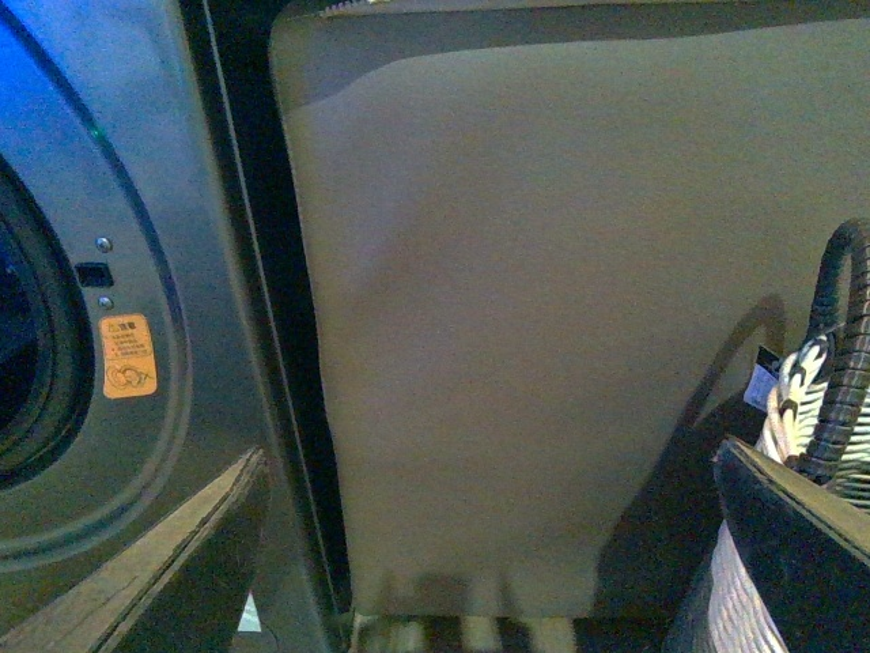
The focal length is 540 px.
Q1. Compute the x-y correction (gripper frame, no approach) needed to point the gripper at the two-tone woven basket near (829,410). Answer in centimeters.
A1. 14.1 centimeters right, 5.7 centimeters down

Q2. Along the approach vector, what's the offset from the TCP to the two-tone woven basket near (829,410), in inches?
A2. 3.4 inches

